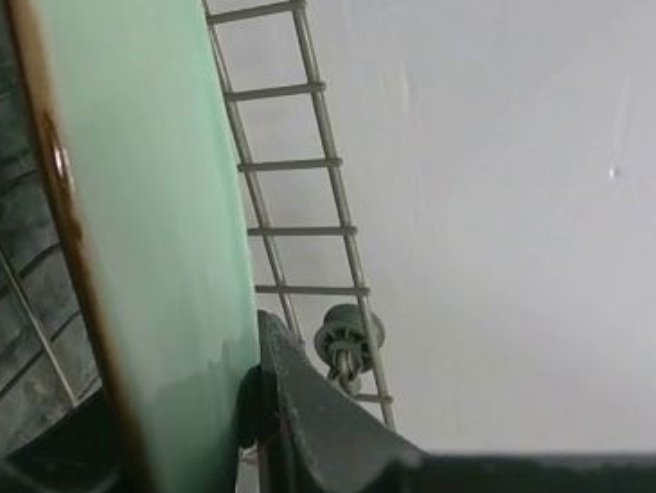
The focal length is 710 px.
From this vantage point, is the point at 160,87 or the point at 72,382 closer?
the point at 160,87

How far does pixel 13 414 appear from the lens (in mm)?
237

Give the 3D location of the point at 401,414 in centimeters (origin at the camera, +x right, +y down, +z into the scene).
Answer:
(4.4, 10.4, 44.5)

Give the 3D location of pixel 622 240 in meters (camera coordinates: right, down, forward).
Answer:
(0.136, -0.003, 0.348)

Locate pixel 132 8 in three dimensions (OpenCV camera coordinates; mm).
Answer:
(-21, -25, 71)

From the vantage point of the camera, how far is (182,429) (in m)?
0.080

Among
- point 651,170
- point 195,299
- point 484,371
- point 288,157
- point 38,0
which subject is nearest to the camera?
point 38,0

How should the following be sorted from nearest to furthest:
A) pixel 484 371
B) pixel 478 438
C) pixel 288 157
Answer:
1. pixel 288 157
2. pixel 484 371
3. pixel 478 438

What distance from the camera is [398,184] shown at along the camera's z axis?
36.1 centimetres

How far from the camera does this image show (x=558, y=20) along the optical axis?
0.993 feet

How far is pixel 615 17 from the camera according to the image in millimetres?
297

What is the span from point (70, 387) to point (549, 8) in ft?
0.812

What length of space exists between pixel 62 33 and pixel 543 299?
0.344m

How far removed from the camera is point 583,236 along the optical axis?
0.352 metres

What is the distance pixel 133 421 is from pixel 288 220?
1.039 ft

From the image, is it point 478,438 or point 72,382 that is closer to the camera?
point 72,382

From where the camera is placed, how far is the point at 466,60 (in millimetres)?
320

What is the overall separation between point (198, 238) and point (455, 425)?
38.2cm

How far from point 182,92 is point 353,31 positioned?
0.257 meters

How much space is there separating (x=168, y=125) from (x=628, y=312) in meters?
0.336

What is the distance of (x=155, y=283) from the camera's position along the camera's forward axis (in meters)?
0.075

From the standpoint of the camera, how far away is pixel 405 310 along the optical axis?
0.402 meters

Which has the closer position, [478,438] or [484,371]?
[484,371]
